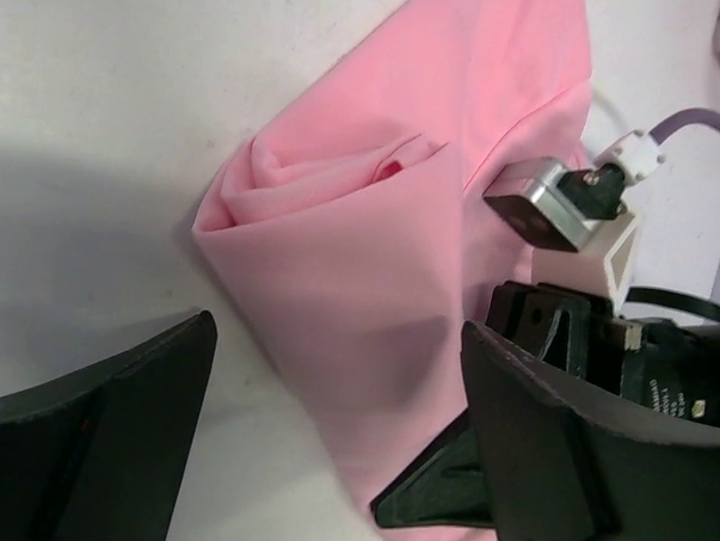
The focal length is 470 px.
Q1. Hey, which is nearer the camera, the point at (102, 380) or the point at (689, 137)?
A1. The point at (102, 380).

Q2. depth from camera for the point at (620, 143)
A2. 19.1 centimeters.

Q3. What's the depth of the point at (617, 146) in this frame?
A3. 19.1 centimeters.

